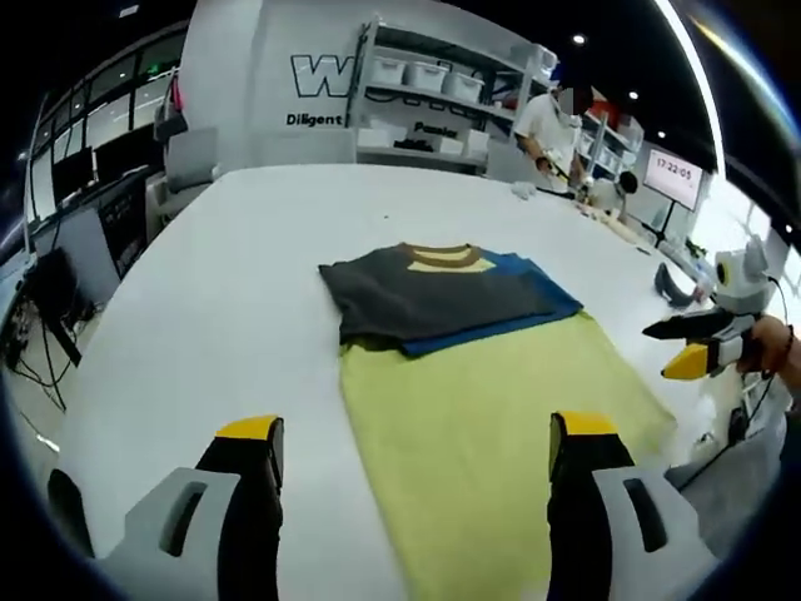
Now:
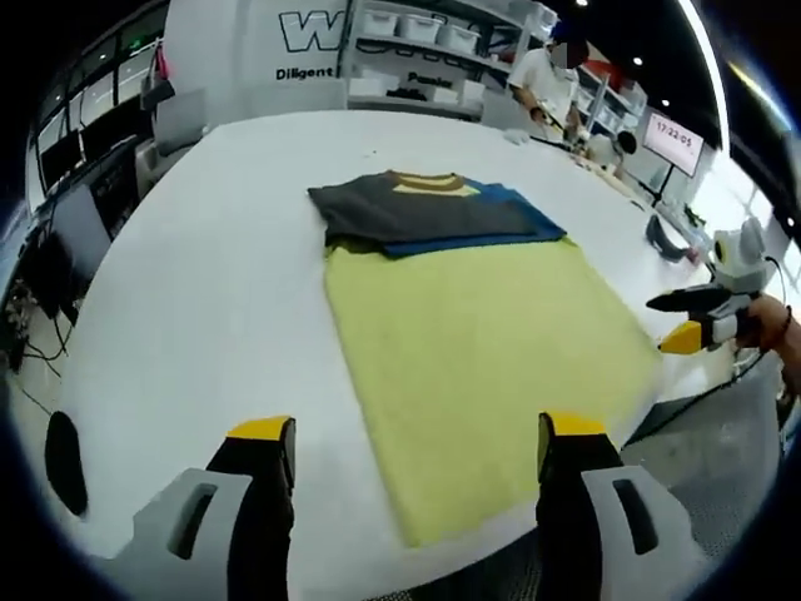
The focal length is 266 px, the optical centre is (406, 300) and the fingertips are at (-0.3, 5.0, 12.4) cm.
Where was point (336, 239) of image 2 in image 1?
[351, 338]
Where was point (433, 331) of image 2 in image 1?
[454, 439]
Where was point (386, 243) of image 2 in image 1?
[404, 341]
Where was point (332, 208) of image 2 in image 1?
[346, 296]
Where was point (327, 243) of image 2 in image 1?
[342, 341]
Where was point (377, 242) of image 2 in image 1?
[395, 339]
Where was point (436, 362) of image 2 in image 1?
[457, 471]
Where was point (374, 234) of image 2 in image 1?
[393, 331]
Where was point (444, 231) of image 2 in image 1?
[463, 319]
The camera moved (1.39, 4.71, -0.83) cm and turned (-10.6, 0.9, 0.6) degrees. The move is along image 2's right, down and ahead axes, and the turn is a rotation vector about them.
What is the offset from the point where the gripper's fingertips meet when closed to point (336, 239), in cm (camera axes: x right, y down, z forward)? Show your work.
Same point in image 1: (351, 338)
Lens distortion: small
With the camera's turn undone = (351, 338) rotated by (10.6, -0.9, -0.6) degrees = (347, 289)
Shift in y = 289 - 239 = 50 px
Pixels from centre = 289 - 300 = -11 px
Depth = (focal length * move down - pixels from centre * move ahead) / shift = (266 * 4.71 - (-11) * (-0.83)) / 50 = (1252.86 - 9.13) / 50 = 1243.73 / 50 = 24.9 cm
Right of the camera ≈ -6.9 cm
Down from the camera ≈ -5.9 cm
From the fingertips = (right, down, depth) - fingertips = (-6.9, -5.9, 24.9) - (-0.3, 5.0, 12.4) = (-6.6, -10.9, 12.5) cm
Would closing now pinch that exact spot? no
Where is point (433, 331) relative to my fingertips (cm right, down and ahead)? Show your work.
Same point in image 1: (454, 439)
Lens distortion: too large to triangulate
Depth by eye ≈ 20.7 cm
Right of the camera = (x - centre x) * depth / focal length = (433 - 406) * 20.7 / 266 = 2.1 cm
Down from the camera = (y - centre y) * depth / focal length = (331 - 300) * 20.7 / 266 = 2.4 cm
From the fingertips = (right, down, depth) - fingertips = (2.1, 2.4, 20.7) - (-0.3, 5.0, 12.4) = (2.4, -2.6, 8.3) cm
Would closing now pinch that exact spot? no
